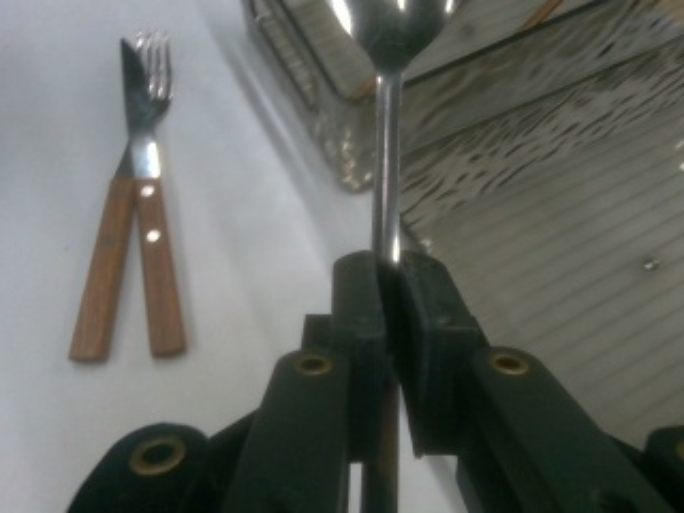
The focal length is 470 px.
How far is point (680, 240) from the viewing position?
0.815 feet

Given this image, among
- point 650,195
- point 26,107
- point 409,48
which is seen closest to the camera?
point 409,48

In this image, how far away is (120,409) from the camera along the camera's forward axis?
8.59 inches

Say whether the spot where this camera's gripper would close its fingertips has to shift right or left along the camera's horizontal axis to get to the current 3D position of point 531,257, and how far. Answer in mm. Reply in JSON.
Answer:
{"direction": "right", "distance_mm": 91}

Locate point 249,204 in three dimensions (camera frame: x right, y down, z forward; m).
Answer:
(-0.052, -0.029, 0.260)

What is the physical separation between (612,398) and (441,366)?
0.19 metres

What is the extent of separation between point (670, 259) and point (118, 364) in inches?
11.35

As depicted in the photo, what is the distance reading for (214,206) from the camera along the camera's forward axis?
259 mm

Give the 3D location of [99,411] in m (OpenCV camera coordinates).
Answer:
(-0.114, 0.073, 0.218)

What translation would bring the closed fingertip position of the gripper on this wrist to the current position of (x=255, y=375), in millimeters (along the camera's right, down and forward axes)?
(-51, 51, 112)

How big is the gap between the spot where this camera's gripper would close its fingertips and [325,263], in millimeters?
135

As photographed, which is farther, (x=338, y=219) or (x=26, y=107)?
(x=26, y=107)

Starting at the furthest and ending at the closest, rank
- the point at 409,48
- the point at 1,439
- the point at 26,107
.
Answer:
the point at 26,107 → the point at 1,439 → the point at 409,48

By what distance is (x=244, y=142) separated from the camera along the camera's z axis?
10.85 inches

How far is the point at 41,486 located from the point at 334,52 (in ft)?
0.93

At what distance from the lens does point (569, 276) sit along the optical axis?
0.24 meters

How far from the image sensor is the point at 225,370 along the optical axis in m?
0.23

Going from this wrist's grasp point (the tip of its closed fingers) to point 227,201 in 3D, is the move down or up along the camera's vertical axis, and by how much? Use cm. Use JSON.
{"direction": "up", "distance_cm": 3.7}

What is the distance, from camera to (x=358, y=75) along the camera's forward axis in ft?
0.95

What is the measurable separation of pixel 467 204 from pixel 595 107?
0.10 meters

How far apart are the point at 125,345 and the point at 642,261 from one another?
0.885 ft

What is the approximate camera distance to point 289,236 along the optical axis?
0.828 feet

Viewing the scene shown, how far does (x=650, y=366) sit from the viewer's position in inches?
8.82

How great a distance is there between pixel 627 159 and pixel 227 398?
0.26m

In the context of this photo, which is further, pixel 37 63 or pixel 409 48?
pixel 37 63

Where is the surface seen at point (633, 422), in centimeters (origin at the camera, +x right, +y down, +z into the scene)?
(13.6, 7.7, 21.5)

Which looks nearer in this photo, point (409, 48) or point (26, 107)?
point (409, 48)
